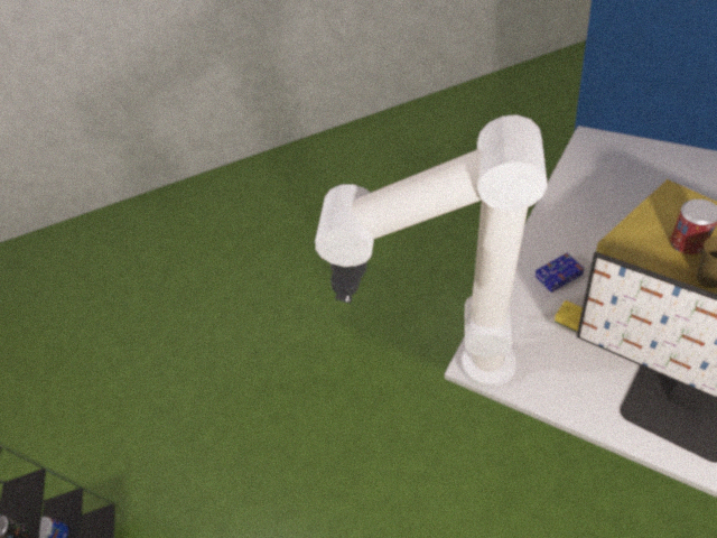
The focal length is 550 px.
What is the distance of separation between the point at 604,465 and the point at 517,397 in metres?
0.946

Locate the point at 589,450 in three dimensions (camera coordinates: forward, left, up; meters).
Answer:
(2.071, -0.876, -0.685)

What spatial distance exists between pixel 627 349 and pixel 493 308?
325 millimetres

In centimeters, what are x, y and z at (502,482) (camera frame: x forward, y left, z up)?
(206.2, -54.3, -80.4)

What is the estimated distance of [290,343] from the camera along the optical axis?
2639 millimetres

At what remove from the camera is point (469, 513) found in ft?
6.620

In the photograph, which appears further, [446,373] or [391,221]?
[446,373]

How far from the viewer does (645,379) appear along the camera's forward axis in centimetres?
130.5

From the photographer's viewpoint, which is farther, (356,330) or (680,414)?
(356,330)

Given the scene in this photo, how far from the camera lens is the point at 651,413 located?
1.256 m

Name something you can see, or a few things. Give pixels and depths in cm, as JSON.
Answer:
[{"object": "can", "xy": [694, 226], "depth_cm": 117.1}, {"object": "box", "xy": [559, 272], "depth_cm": 151.0}]

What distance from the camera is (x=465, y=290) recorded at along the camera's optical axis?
8.610ft

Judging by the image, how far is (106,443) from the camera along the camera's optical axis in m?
2.504

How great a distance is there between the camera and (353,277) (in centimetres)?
110.4

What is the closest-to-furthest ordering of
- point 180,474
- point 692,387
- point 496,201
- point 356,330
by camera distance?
point 496,201, point 692,387, point 180,474, point 356,330

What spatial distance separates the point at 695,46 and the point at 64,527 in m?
2.606

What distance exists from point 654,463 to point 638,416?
105 millimetres

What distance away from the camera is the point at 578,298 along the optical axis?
148.6cm
